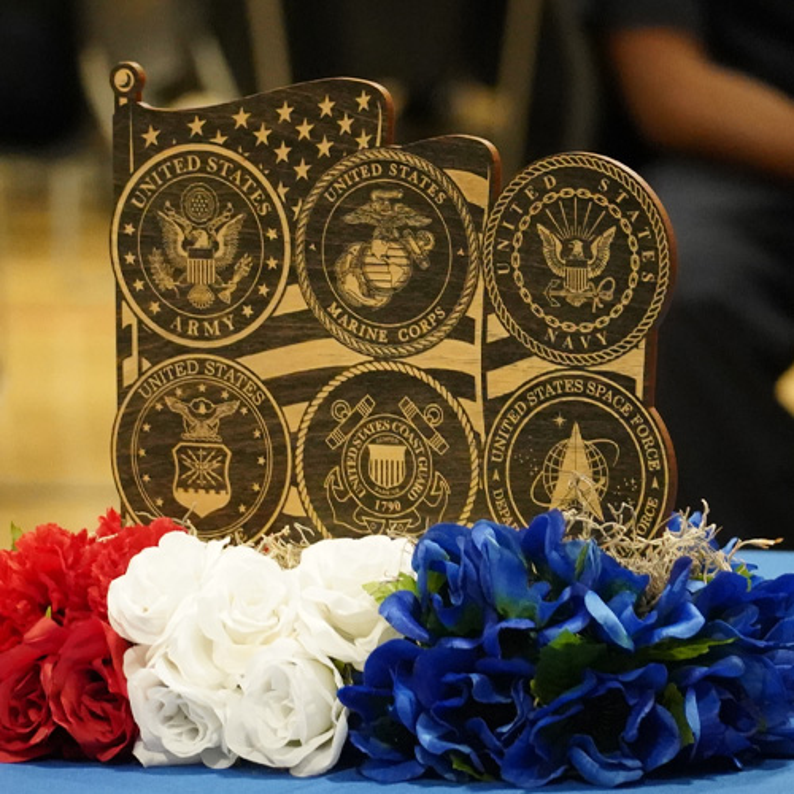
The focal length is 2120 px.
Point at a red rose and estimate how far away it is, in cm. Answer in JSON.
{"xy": [92, 689], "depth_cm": 107.2}
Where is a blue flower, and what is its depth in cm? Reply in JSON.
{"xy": [599, 731], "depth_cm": 101.5}
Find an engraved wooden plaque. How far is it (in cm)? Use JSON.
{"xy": [297, 312], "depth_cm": 120.6}
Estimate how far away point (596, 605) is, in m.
1.004
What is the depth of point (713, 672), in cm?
101.3
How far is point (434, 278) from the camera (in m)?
1.181
